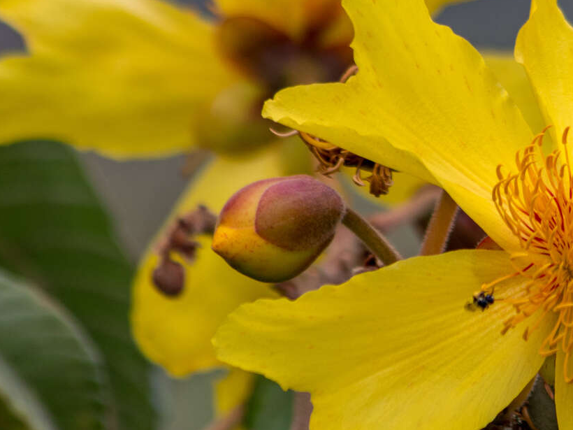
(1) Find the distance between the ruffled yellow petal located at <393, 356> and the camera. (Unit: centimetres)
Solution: Around 25.9 centimetres
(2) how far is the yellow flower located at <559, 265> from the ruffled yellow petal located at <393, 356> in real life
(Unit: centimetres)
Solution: Around 3.0 centimetres
